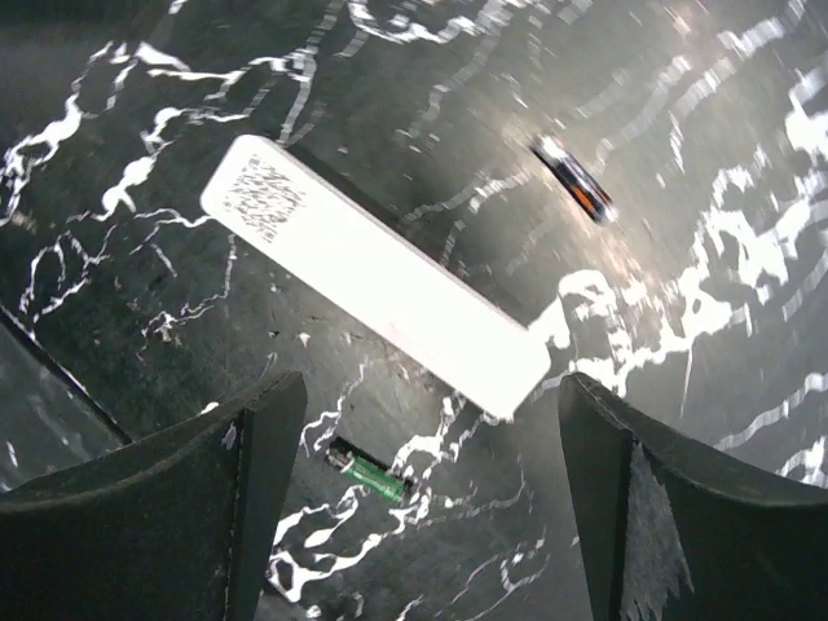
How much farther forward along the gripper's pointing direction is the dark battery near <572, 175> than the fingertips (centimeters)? ~10.2 centimeters
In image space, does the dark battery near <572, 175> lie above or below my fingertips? above
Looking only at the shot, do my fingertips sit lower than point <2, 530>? no
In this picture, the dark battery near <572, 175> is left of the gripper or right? right
